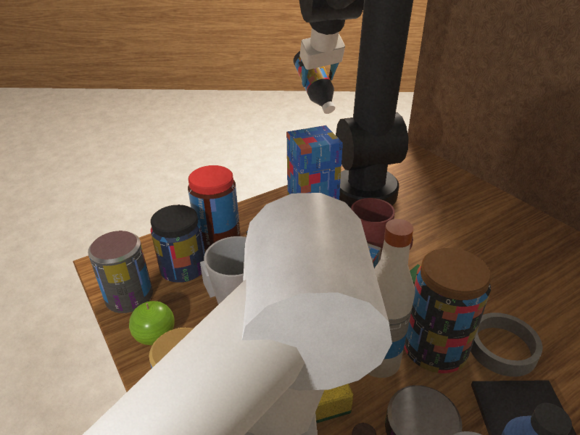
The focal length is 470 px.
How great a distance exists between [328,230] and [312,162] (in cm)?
44.6

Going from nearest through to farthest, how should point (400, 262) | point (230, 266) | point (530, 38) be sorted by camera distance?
1. point (400, 262)
2. point (230, 266)
3. point (530, 38)

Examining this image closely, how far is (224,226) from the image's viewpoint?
0.809 metres

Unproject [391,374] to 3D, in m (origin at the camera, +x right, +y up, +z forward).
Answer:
(0.136, -0.210, 0.632)

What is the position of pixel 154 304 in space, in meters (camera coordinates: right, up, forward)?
(-0.191, -0.123, 0.667)

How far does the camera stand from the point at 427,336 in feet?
1.974

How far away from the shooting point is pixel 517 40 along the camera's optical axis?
33.86 inches

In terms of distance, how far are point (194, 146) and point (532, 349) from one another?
2.407 metres

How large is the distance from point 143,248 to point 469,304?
56.4 cm

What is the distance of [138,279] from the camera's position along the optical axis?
0.704m

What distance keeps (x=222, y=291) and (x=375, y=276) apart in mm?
377

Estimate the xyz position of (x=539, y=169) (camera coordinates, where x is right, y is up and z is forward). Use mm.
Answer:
(478, 93, 908)

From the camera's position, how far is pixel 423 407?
1.830ft

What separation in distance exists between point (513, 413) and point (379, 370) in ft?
0.546

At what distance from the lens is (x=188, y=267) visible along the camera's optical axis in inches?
29.99

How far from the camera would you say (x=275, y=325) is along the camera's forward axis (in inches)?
11.39

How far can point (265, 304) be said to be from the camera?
281 millimetres

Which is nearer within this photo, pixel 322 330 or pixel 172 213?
pixel 322 330

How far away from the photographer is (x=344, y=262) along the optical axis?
30.2 cm

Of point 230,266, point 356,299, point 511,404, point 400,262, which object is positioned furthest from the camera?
point 230,266

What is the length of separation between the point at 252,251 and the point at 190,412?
11.3cm

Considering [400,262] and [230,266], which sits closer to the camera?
[400,262]

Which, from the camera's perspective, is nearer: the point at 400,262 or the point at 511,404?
the point at 400,262
